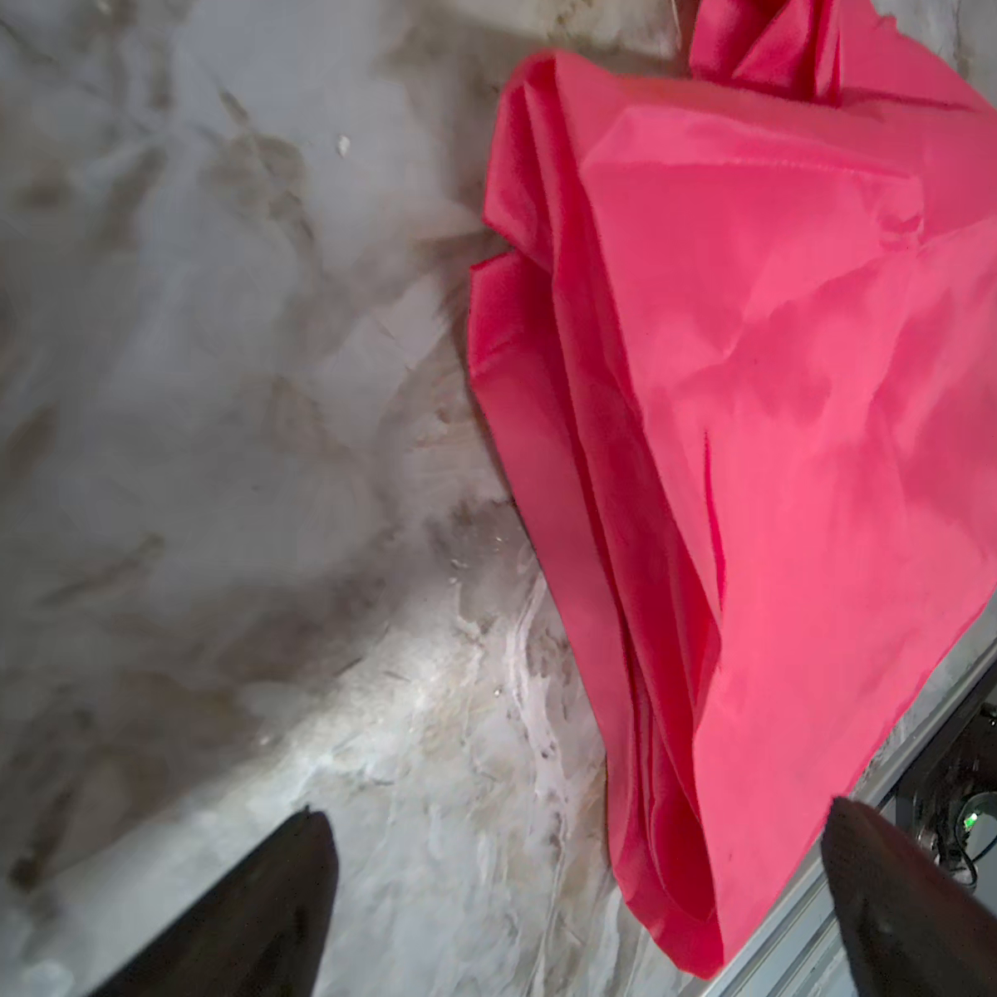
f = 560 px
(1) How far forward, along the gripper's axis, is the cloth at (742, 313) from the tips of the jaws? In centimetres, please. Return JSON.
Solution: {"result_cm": 7}
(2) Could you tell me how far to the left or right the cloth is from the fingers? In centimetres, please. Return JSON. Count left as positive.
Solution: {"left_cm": -4}
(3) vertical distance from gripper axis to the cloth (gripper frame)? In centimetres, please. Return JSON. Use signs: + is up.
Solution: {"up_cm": 7}
